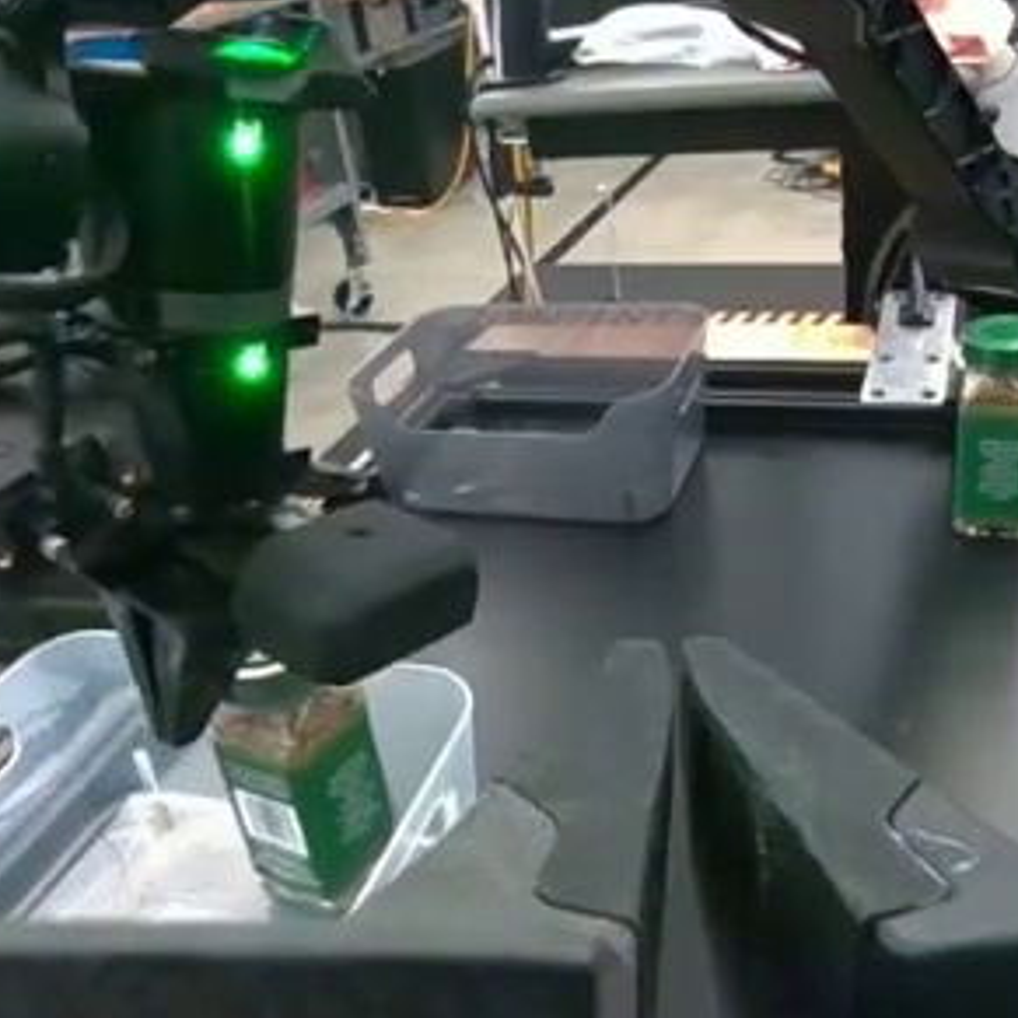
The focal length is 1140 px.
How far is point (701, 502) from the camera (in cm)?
65.4
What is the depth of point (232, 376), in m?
0.30
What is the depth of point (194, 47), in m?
0.27
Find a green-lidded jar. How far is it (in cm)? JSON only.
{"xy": [1005, 337], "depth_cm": 55.4}
